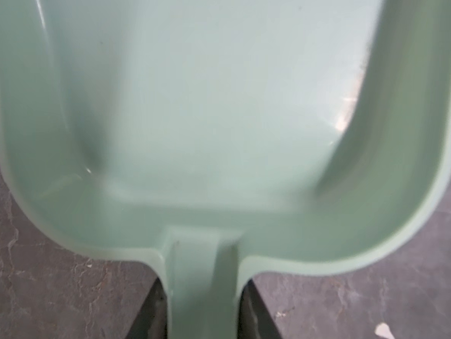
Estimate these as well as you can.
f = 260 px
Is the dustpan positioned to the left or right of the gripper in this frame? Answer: right
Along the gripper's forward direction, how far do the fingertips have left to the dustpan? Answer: ~5.3 cm
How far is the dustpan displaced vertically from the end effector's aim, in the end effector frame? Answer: up by 6.7 cm
